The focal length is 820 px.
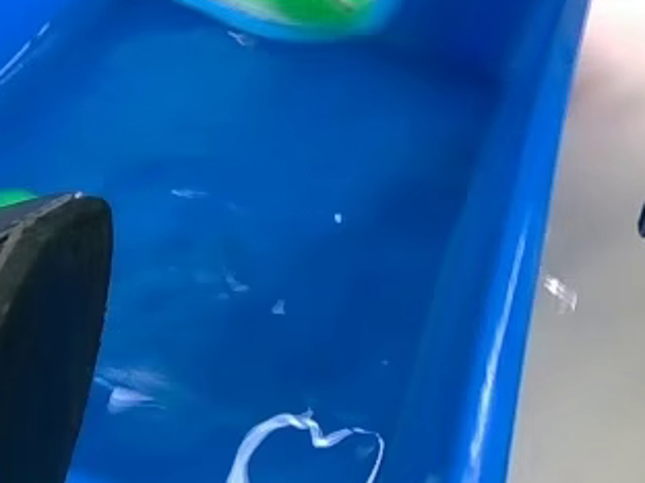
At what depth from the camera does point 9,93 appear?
291mm

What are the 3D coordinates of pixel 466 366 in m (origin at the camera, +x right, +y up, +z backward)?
(0.032, -0.028, -0.181)

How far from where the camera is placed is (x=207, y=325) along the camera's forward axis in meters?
0.24

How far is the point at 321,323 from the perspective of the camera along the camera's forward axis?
25.3cm

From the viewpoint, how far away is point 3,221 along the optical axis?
77 millimetres

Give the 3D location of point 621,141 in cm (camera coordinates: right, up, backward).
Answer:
(14.9, 5.0, -40.6)

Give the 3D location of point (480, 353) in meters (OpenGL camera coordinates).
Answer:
(0.034, -0.024, -0.174)

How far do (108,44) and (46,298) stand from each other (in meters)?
0.28

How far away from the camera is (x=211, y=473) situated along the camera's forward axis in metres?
0.21

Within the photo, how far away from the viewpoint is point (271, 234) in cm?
27.9

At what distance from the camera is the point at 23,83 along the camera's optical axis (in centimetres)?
29.6

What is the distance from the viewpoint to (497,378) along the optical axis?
0.547ft

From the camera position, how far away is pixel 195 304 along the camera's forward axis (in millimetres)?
250
